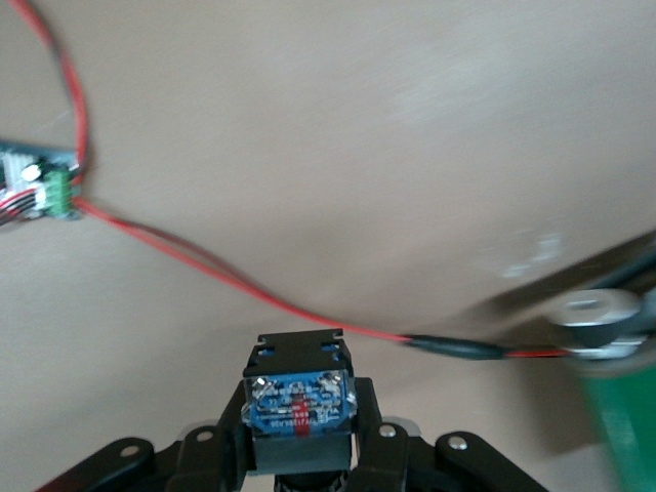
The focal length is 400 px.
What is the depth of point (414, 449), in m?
0.115
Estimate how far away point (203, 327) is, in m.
0.226
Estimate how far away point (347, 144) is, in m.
0.206
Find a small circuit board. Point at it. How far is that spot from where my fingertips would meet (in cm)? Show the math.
Where the fingertips would meet: at (306, 400), depth ≈ 16.4 cm
Small circuit board: at (37, 174), depth ≈ 19.3 cm
Ahead = object depth - fingertip depth = 19.3 - 16.4 = 2.9 cm
Right of the fingertips ≈ -13.4 cm
Down from the fingertips ≈ -9.9 cm
Straight-line distance = √(ahead² + right² + down²) = √(2.9² + (-13.4)² + (-9.9)²) = 16.9 cm
